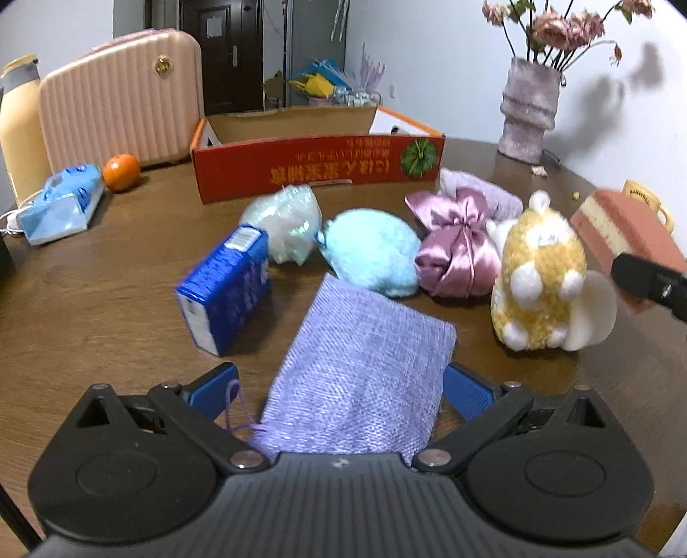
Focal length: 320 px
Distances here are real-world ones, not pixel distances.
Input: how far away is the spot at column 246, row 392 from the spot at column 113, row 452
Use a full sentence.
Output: The estimated distance from the spot at column 246, row 392 to the spot at column 113, row 452 is 12.5 cm.
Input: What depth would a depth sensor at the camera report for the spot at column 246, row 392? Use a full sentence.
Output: The spot at column 246, row 392 has a depth from the camera of 17.3 cm.
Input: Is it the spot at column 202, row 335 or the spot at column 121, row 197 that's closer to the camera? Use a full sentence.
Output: Between the spot at column 202, row 335 and the spot at column 121, row 197, the one that comes first in depth is the spot at column 202, row 335.
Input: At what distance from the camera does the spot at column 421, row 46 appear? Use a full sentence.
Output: From the lens, the spot at column 421, row 46 is about 125.0 cm away.
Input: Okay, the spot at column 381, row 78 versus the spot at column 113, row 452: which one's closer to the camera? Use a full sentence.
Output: Of the spot at column 113, row 452 and the spot at column 381, row 78, the one nearer the lens is the spot at column 113, row 452.
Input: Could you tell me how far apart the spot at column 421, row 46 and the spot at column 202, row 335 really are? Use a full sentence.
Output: The actual distance between the spot at column 421, row 46 and the spot at column 202, row 335 is close to 170.8 cm.
